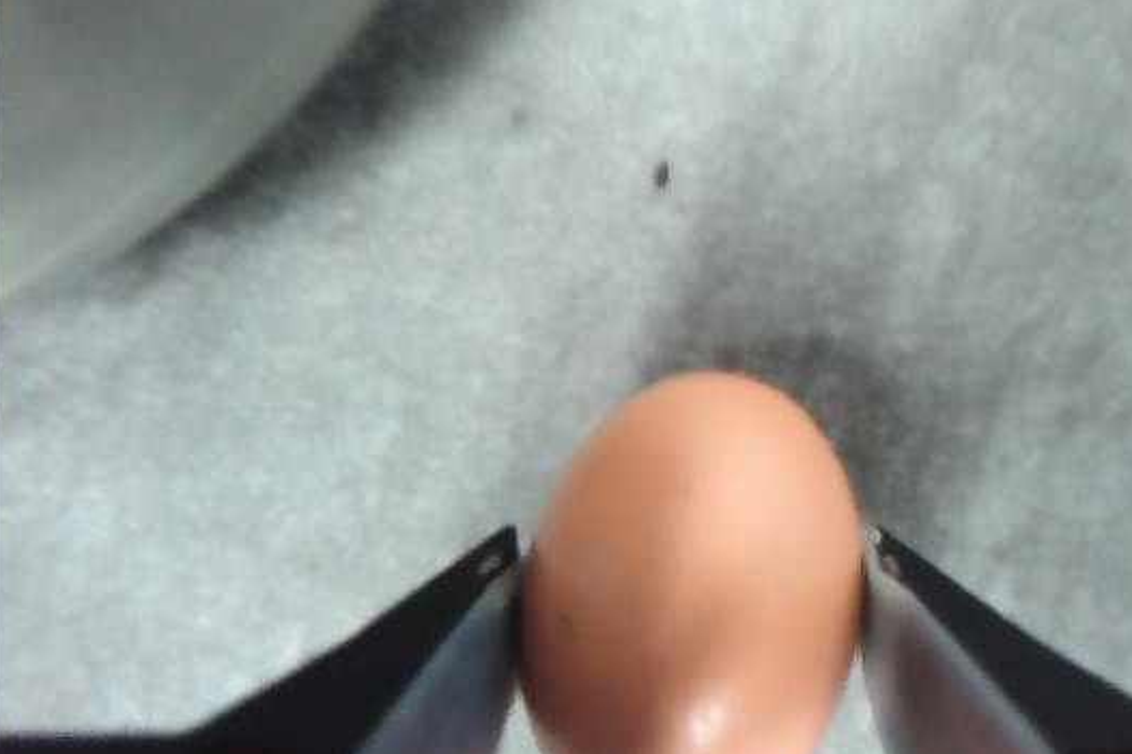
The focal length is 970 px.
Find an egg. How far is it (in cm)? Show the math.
Location: (691, 571)
Edges: (521, 606), (859, 606)
Span in the image = 859 - 521 = 338 px
True span ≈ 4.0 cm
Distance = focal length × true span / span in the image = 970 × 4.0 / 338 = 11.5 cm
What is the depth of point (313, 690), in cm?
8.7
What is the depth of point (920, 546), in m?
0.14
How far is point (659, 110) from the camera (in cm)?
14.8
